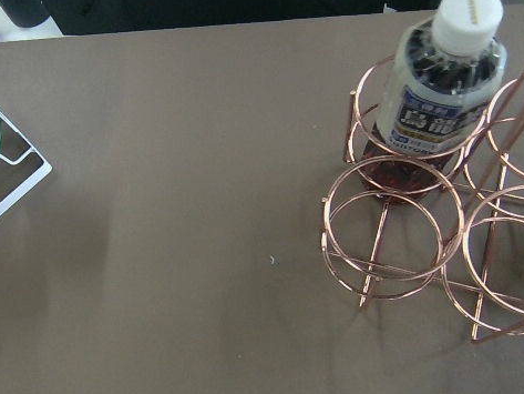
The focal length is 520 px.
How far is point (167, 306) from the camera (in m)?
0.465
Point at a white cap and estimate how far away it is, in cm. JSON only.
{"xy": [468, 18], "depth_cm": 25.8}
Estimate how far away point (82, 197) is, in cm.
51.7
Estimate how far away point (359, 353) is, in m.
0.423
